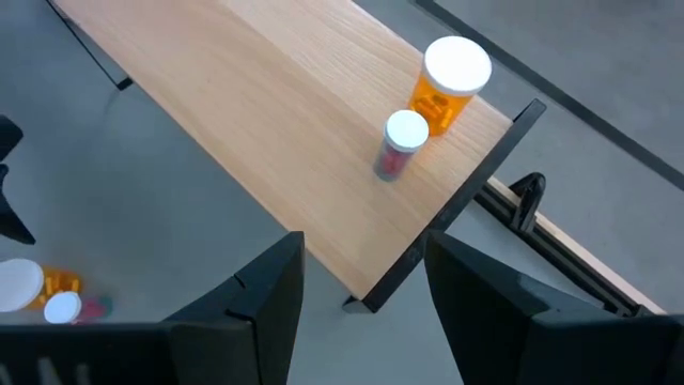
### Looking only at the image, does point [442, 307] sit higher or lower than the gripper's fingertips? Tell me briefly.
Point [442, 307] is lower in the image.

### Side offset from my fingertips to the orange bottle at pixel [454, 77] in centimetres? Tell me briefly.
Looks like 6.3 cm right.

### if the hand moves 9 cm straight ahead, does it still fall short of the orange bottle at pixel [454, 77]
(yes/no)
yes

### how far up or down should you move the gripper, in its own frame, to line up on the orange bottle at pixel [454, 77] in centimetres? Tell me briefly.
A correction of 4.6 cm up.

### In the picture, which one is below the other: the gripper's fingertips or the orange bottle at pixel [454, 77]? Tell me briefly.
The gripper's fingertips appear below the orange bottle at pixel [454, 77] in the picture.

